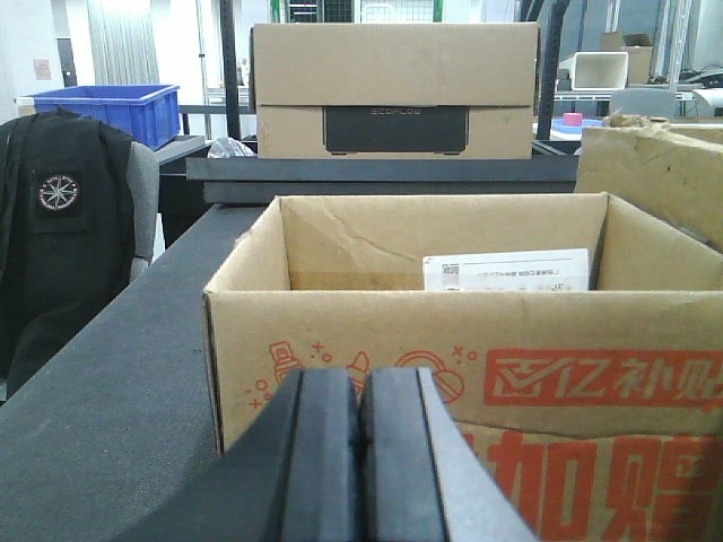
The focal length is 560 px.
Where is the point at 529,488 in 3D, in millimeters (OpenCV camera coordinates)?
(74, 100, 231)

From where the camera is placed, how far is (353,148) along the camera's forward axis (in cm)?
98.5

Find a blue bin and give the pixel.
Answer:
(107,112)

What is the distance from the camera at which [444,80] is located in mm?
950

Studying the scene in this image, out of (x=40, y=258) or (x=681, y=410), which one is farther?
(x=40, y=258)

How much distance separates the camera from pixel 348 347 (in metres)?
0.223

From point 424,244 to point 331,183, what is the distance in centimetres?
62.1

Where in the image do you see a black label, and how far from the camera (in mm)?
[395,132], 964 mm

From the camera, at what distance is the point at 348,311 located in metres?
0.219

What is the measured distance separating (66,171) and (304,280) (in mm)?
903

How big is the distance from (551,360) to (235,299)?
12.5cm

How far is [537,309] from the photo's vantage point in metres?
0.212

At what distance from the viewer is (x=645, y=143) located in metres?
0.362

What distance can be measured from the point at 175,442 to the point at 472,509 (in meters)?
0.343

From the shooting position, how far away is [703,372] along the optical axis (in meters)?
0.215

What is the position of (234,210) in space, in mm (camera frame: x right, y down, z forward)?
(-187, -58, 912)

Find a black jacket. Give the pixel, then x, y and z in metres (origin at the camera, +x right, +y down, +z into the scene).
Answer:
[63,227], at (-0.566, -0.037, 1.116)

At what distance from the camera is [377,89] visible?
94.0 centimetres

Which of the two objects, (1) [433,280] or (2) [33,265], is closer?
(1) [433,280]

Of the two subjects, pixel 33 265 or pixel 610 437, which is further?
pixel 33 265
